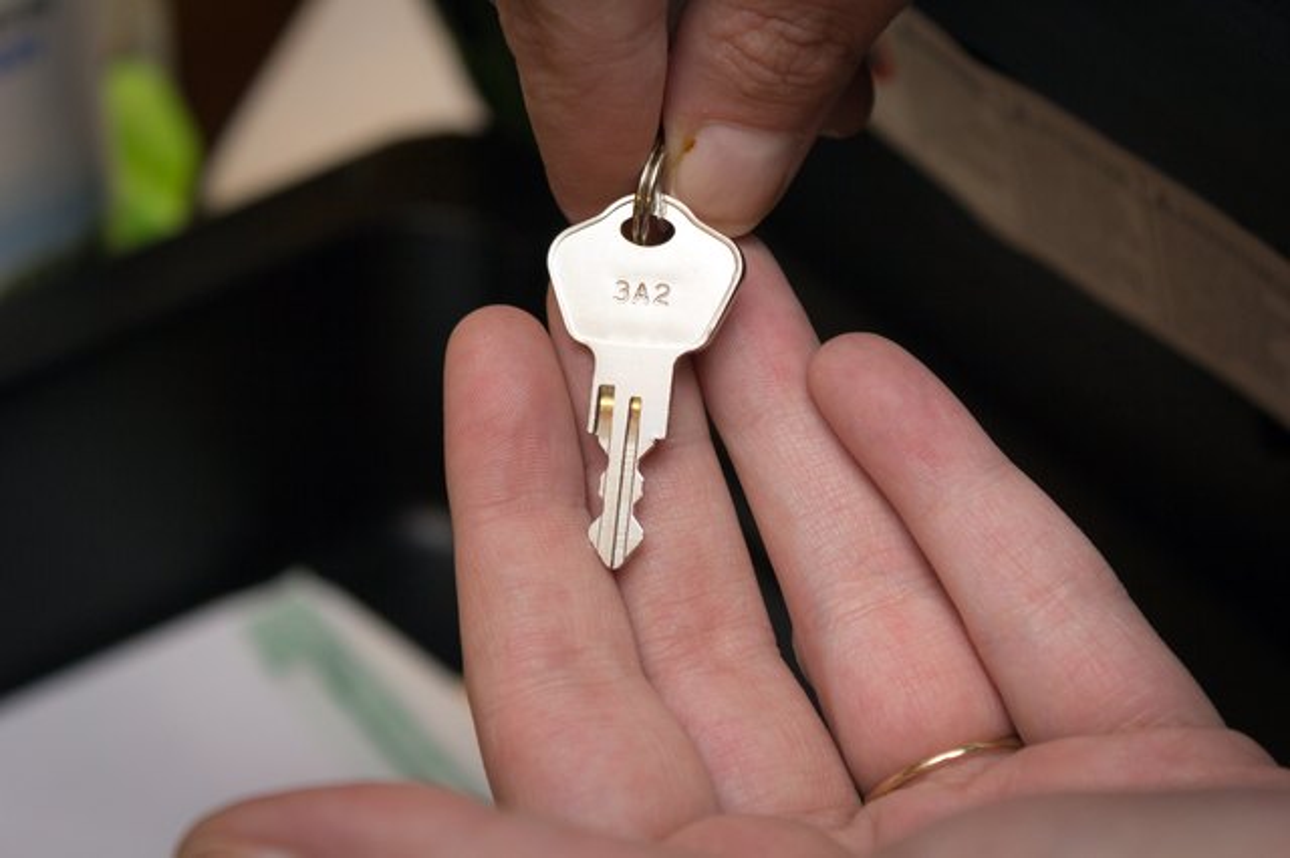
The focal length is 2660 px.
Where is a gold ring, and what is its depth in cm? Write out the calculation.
Location: (942, 762)
Endpoints: (865, 796), (1014, 736)
Apparent size = √((1014 - 865)² + (796 - 736)²) = 161 px
Real size ≈ 1.9 cm
Distance = focal length · real size / apparent size = 2660 · 1.9 / 161 = 31.4 cm
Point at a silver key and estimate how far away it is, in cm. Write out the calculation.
Location: (639, 331)
Endpoints: (611, 568), (656, 150)
Apparent size = √((656 - 611)² + (568 - 150)²) = 420 px
Real size ≈ 5.2 cm
Distance = focal length · real size / apparent size = 2660 · 5.2 / 420 = 32.9 cm
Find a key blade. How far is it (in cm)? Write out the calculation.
Location: (627, 438)
Endpoints: (611, 568), (637, 349)
Apparent size = √((637 - 611)² + (568 - 349)²) = 221 px
Real size ≈ 2.7 cm
Distance = focal length · real size / apparent size = 2660 · 2.7 / 221 = 32.5 cm
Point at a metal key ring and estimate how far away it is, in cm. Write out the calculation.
Location: (650, 192)
Endpoints: (637, 242), (662, 133)
Apparent size = √((662 - 637)² + (242 - 133)²) = 112 px
Real size ≈ 1.4 cm
Distance = focal length · real size / apparent size = 2660 · 1.4 / 112 = 33.2 cm
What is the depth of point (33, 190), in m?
0.45
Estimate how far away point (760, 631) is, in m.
0.33
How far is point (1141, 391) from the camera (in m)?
0.38
